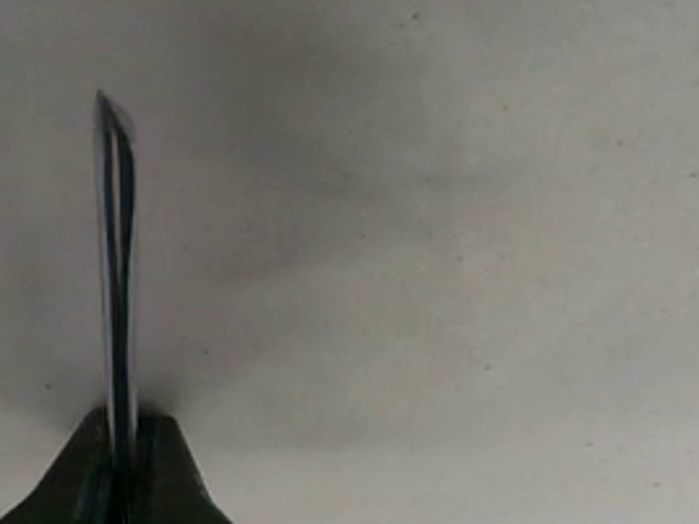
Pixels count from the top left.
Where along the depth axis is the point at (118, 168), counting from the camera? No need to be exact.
104 mm
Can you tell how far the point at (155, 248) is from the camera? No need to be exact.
116 mm
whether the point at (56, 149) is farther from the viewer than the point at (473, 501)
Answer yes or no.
no
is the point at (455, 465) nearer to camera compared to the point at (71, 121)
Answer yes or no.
no
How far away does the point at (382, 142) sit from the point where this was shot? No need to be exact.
110 mm
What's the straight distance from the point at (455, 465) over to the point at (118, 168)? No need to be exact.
91 mm
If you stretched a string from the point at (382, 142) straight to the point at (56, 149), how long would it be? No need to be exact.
34 mm
